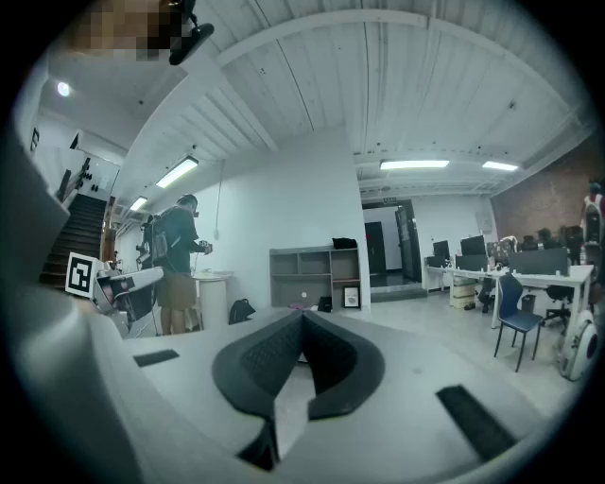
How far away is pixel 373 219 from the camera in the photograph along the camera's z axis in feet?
14.391

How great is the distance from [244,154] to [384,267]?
468.2 cm

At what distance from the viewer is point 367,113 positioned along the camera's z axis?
1.397 meters

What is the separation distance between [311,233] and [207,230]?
1680mm

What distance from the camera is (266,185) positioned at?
69.76 inches

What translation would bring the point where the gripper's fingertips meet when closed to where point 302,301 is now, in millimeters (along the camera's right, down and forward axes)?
(-12, 622, 1324)

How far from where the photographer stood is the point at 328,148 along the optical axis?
5.221 ft

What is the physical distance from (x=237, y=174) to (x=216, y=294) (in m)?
1.708

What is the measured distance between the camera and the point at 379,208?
4349mm

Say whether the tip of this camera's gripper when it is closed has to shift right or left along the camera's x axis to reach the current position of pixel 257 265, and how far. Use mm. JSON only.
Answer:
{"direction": "left", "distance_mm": 545}

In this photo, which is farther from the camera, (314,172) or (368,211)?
(368,211)

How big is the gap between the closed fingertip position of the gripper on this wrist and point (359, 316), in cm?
117.2

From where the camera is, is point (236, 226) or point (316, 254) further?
point (236, 226)

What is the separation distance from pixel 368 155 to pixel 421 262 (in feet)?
10.262

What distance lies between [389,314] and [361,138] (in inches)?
125.69

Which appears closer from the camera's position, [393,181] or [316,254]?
[316,254]

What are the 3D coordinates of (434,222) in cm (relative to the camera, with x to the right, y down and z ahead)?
(368.7, -41.0, 319.3)

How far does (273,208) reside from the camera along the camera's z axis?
1682mm

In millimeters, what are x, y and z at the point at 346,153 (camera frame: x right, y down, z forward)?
(504, -991, 1516)

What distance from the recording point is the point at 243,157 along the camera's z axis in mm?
2008

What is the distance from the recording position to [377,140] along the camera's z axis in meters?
1.840

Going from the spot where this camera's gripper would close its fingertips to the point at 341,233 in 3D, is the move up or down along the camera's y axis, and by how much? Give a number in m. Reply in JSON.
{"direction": "up", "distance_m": 0.095}

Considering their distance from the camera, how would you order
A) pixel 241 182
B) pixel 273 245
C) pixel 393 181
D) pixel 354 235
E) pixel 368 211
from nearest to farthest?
pixel 354 235, pixel 273 245, pixel 241 182, pixel 393 181, pixel 368 211

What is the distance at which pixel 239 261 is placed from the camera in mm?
1730

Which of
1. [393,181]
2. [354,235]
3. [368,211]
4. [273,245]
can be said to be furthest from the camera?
[368,211]

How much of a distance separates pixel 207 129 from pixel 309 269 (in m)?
2.287

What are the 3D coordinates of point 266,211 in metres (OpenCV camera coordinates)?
(-0.464, -0.319, 1.709)
